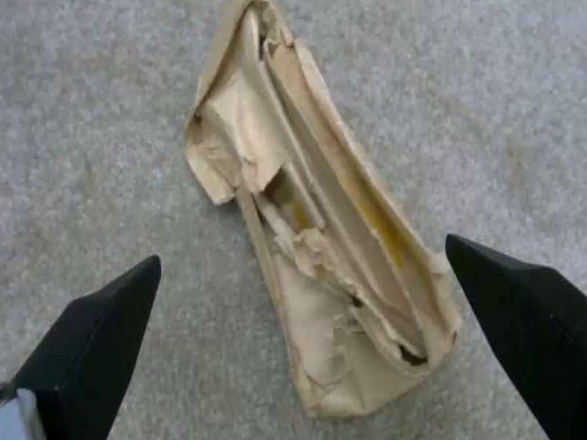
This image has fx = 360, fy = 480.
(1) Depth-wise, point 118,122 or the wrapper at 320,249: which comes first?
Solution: The wrapper at 320,249.
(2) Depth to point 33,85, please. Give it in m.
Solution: 0.195 metres.
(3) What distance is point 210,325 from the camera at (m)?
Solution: 0.171 metres.
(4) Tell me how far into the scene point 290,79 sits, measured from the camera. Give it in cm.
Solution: 17.7 centimetres.
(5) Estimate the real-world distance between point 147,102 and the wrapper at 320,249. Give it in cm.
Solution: 12.6 centimetres.
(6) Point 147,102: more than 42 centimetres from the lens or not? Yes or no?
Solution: No.
